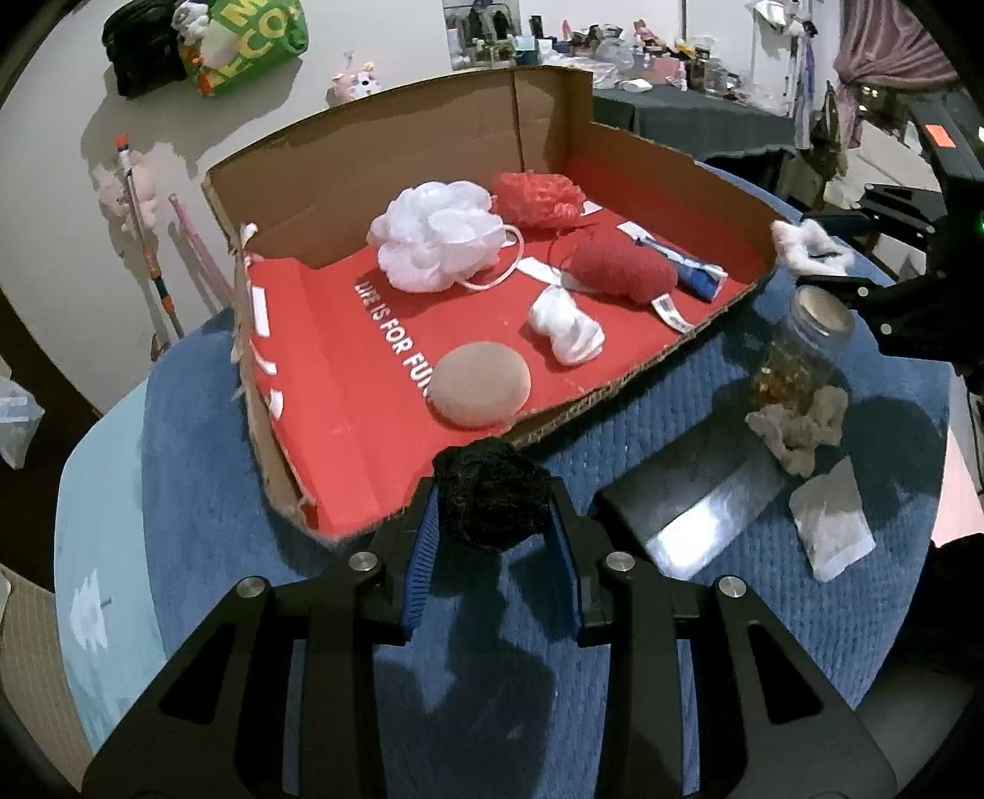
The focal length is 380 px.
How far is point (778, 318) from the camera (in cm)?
23.0
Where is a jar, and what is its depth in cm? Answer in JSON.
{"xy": [791, 362], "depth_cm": 15.4}
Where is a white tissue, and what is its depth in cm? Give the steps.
Location: (575, 334)
Endpoints: (537, 299), (593, 357)
Apparent span = √((593 - 537)² + (357 - 299)²) = 81 px
Real span ≈ 4.7 cm
Distance from the camera = focal length × real span / apparent span = 380 × 4.7 / 81 = 22.0 cm
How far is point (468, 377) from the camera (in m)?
0.206
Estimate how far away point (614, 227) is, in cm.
31.2
